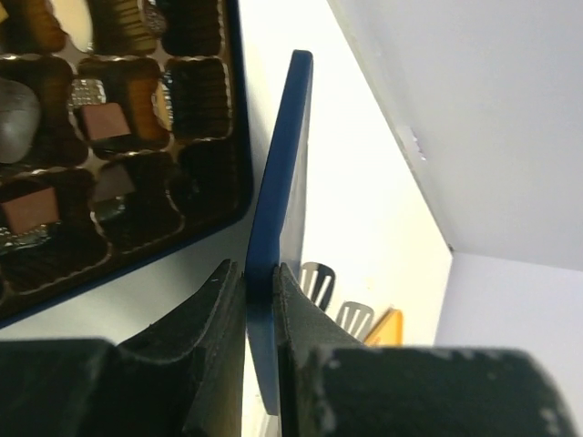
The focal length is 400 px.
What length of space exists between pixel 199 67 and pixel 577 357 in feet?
3.286

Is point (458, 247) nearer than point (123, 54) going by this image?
No

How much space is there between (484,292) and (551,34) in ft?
2.418

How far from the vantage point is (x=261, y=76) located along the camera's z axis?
12.59 inches

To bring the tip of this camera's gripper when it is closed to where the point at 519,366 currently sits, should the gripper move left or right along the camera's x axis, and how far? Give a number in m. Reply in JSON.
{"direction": "right", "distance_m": 0.032}

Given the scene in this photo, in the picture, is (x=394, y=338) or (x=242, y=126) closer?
(x=242, y=126)

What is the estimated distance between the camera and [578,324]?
0.882 metres

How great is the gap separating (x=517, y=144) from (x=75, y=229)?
1.939 feet

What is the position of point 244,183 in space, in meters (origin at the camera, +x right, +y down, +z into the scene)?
(-0.029, -0.021, 0.241)

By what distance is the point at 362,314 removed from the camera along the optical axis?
557 millimetres

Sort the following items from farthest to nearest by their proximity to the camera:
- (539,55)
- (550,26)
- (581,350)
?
(581,350)
(539,55)
(550,26)

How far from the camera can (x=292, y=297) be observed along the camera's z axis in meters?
0.103

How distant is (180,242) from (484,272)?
987 mm

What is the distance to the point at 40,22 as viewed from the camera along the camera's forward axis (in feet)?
0.470

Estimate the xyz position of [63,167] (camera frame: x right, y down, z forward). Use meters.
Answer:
(-0.092, -0.020, 0.154)

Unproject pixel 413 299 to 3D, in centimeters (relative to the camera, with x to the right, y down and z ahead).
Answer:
(23.2, 15.7, 76.7)

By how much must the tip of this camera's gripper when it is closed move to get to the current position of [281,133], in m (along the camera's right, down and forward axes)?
(0.008, -0.058, 0.034)

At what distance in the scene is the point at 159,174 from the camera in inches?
7.80

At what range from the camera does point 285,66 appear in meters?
0.345

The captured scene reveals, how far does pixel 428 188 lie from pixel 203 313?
73.9 cm

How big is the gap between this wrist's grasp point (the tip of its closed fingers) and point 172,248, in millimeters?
64

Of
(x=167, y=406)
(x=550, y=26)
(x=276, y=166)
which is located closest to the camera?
(x=167, y=406)

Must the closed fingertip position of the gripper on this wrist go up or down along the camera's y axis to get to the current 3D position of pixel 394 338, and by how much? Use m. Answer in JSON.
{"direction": "down", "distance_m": 0.187}

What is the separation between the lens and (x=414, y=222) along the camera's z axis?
0.715 meters

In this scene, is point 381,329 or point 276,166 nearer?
point 276,166

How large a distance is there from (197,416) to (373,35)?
0.490 m

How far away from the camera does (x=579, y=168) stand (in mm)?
579
